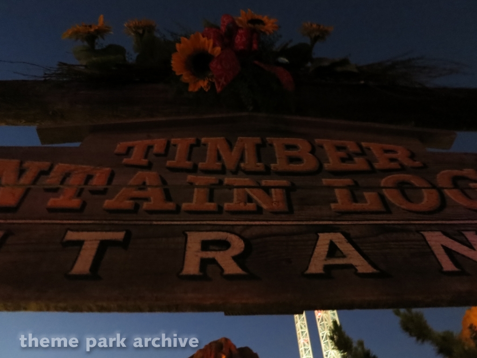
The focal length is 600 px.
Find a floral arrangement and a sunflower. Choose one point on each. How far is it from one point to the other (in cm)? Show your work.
Floral arrangement: pixel (227, 60), depth ~ 159.5 cm
Sunflower: pixel (195, 61), depth ~ 160.9 cm
Offset in the image plane ~ 8.7 cm
Depth offset = 160.9 - 159.5 = 1.4 cm
Distance = sqrt(offset in the image plane**2 + depth offset**2) = sqrt(8.7**2 + 1.4**2) = 8.8 cm
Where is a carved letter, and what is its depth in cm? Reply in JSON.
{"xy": [141, 194], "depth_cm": 135.4}
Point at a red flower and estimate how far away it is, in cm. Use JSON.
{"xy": [224, 68], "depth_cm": 158.5}
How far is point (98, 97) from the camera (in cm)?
167.5
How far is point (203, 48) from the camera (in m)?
1.595
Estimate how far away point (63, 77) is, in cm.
169.1
